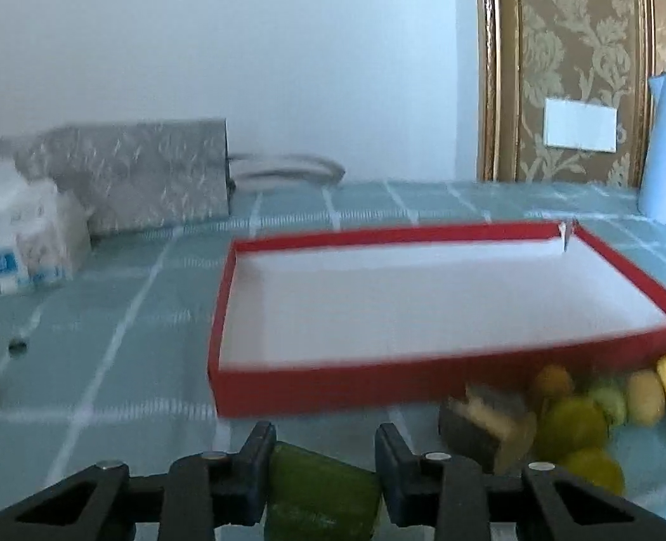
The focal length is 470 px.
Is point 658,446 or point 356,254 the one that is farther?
point 356,254

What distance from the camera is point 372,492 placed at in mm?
118

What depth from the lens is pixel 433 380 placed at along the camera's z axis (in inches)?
9.49

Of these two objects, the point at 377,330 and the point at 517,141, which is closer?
the point at 377,330

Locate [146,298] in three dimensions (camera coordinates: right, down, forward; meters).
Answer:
(-0.156, 0.021, 0.378)

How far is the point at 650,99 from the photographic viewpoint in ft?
2.547

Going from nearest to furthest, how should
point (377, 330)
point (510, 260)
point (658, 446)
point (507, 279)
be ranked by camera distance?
1. point (658, 446)
2. point (377, 330)
3. point (507, 279)
4. point (510, 260)

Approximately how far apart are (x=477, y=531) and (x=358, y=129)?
0.833 metres

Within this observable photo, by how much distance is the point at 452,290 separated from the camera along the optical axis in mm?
370

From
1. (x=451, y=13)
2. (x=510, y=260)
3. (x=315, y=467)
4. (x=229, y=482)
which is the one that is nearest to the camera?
(x=229, y=482)

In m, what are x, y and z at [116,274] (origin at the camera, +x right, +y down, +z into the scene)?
(-0.210, 0.001, 0.428)

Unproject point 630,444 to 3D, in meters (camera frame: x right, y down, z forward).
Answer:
(0.160, 0.088, 0.205)

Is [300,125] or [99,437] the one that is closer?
[99,437]

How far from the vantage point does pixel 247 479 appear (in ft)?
0.316

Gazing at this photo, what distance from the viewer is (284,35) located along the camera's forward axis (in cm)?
76.4

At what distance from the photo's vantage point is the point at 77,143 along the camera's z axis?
0.495 meters

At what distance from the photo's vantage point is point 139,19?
0.713 metres

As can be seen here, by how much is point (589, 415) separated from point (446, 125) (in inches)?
29.89

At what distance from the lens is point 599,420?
18.9cm

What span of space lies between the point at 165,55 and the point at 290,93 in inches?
9.33

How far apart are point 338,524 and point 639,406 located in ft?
0.608

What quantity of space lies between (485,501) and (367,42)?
84.3 cm

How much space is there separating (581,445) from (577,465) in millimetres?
21
